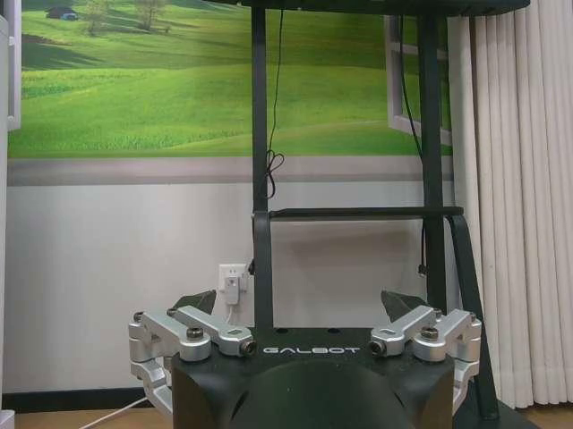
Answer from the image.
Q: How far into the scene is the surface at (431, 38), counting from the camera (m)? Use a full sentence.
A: The surface at (431, 38) has a depth from the camera of 1.044 m.
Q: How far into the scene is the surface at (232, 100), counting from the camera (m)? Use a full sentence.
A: The surface at (232, 100) has a depth from the camera of 1.122 m.
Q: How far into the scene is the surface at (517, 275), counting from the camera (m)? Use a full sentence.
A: The surface at (517, 275) has a depth from the camera of 1.008 m.
